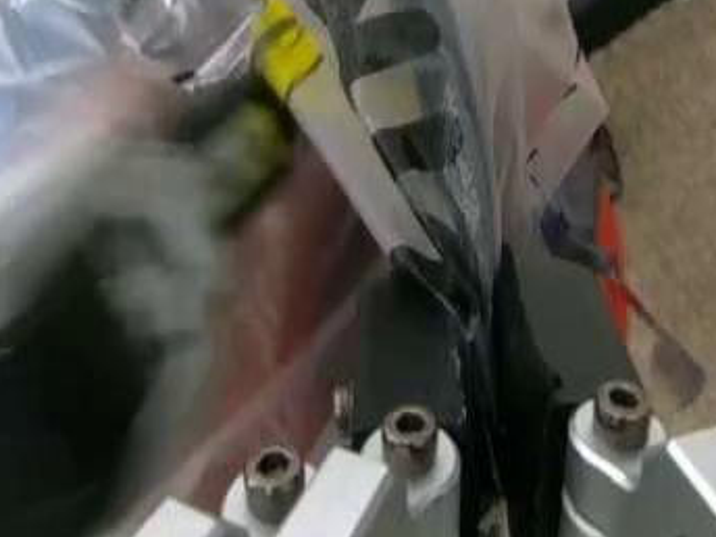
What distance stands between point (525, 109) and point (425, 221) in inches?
1.32

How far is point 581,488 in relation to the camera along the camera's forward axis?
0.088 metres

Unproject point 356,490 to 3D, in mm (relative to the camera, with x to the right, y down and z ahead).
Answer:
(0, 18, 74)

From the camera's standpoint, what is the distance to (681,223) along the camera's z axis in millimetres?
426

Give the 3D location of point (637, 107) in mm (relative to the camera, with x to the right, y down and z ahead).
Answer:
(195, -85, 463)

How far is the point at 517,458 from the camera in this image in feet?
0.339

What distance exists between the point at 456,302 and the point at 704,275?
0.360m

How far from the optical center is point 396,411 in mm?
88

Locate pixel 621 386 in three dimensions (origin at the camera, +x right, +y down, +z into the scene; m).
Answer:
(0.036, 0.012, 0.090)

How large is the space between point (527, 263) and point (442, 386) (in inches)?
1.08

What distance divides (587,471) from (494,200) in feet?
0.130

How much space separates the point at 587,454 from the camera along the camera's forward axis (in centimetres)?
8.5

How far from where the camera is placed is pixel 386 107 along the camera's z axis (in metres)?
0.111

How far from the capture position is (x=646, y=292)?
432mm

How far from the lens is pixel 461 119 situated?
0.360ft

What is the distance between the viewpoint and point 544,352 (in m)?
0.098
